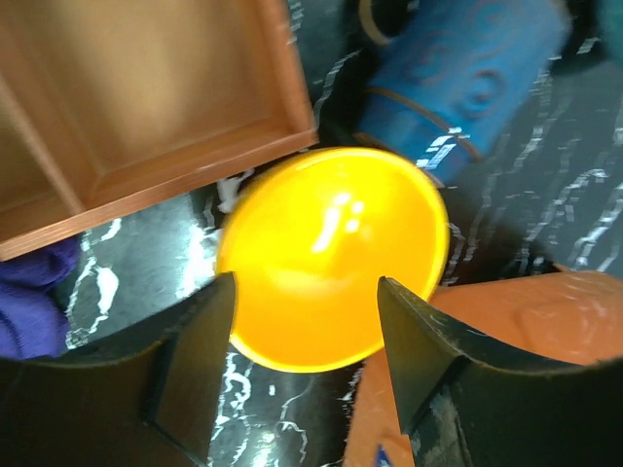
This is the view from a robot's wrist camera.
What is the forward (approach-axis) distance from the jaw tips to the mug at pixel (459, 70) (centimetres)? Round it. 6
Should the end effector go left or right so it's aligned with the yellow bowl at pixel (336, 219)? right
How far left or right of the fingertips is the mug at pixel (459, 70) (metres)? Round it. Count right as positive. 0.06
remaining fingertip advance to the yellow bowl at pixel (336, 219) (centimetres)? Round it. 5
